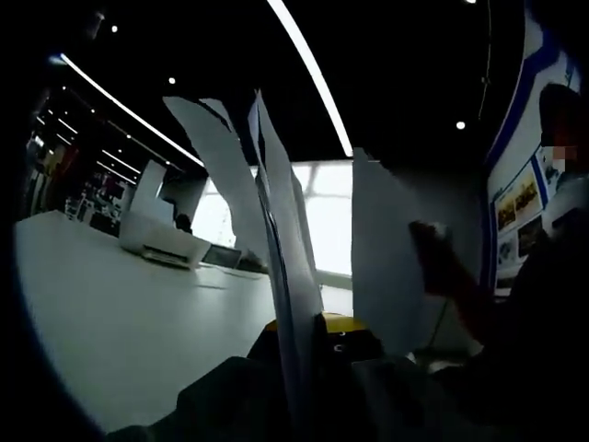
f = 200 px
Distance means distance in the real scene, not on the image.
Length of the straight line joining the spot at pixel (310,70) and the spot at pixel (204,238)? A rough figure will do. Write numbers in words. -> three hundred sixty-five centimetres
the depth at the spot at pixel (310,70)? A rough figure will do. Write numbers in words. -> one hundred forty centimetres
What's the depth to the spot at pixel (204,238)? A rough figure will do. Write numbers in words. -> three hundred sixty-eight centimetres
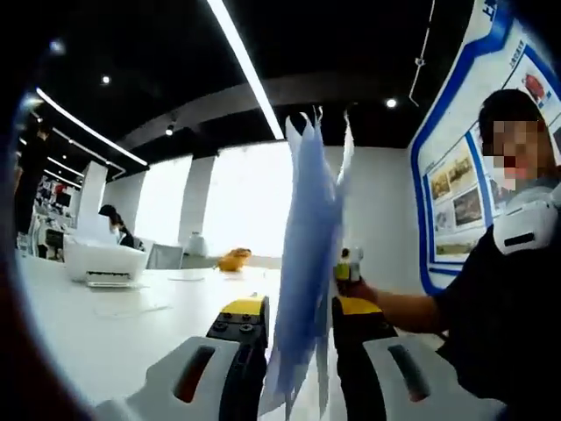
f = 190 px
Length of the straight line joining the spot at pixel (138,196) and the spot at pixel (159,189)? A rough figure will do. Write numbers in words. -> ninety-six centimetres
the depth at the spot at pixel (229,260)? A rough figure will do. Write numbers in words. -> one hundred fifty-seven centimetres
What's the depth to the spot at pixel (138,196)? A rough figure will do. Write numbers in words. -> three hundred twenty-six centimetres
